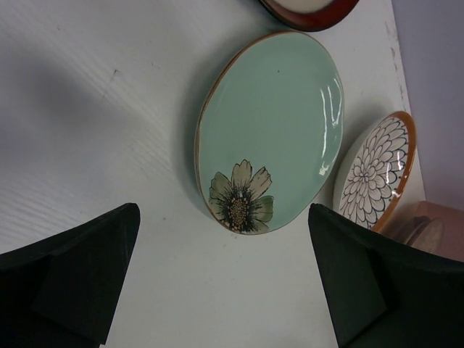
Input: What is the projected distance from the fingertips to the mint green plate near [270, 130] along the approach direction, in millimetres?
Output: Close to 129 mm.
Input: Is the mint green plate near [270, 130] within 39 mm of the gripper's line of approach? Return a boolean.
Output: false
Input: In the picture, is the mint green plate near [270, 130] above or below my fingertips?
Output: The mint green plate near [270, 130] appears above the fingertips in the picture.
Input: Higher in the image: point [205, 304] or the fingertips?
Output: In the image, the fingertips appear higher than point [205, 304].
